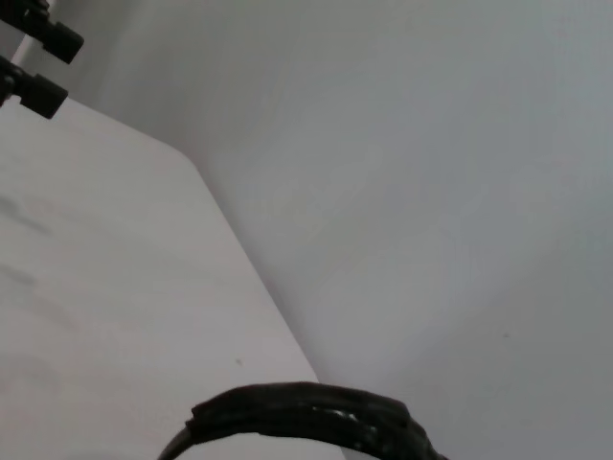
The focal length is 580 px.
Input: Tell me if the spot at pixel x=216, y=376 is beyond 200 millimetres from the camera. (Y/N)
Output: Y
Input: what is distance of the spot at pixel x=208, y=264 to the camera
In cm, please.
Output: 55.6 centimetres
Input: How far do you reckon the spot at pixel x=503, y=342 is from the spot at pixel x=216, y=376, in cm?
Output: 21.1 centimetres
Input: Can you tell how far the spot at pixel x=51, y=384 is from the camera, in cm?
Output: 31.6 centimetres
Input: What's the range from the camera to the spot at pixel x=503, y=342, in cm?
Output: 43.0 centimetres
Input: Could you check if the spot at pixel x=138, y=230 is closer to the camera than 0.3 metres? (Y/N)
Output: N
